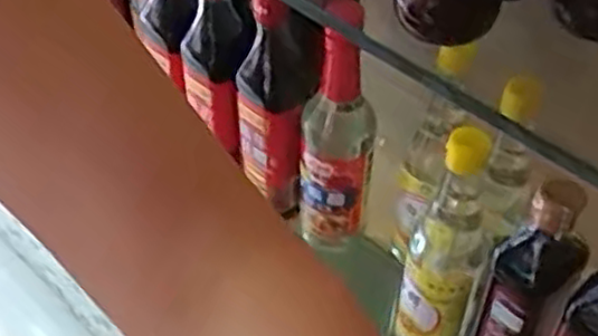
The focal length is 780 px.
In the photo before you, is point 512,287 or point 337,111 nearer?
point 512,287

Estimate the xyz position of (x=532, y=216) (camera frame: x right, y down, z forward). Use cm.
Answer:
(15.3, 3.1, 50.3)

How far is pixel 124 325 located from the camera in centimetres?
28.9

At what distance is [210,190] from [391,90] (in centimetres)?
66.9

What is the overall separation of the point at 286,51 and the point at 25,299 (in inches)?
58.96

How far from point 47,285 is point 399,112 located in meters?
1.082

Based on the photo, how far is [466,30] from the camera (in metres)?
0.465

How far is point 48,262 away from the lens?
5.340 ft

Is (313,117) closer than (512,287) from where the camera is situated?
No

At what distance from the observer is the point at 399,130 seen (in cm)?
94.8

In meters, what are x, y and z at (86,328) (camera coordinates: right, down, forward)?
(-0.443, 0.336, 1.628)

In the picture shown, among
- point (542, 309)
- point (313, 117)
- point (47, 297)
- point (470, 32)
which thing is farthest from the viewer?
point (47, 297)

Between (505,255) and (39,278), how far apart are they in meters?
1.418

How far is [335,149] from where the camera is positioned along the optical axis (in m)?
0.657

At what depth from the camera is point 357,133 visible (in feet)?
2.128

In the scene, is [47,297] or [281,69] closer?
[281,69]

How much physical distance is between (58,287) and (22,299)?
1.244ft

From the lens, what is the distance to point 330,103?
65.2 cm

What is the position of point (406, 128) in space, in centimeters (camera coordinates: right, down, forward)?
(13.0, -4.7, 94.0)

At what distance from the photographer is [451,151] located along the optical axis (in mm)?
531

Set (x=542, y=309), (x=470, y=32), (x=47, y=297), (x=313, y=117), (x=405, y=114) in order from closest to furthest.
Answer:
(x=470, y=32) → (x=542, y=309) → (x=313, y=117) → (x=405, y=114) → (x=47, y=297)

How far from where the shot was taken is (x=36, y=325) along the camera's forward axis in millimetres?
1934

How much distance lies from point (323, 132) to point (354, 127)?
0.027 m
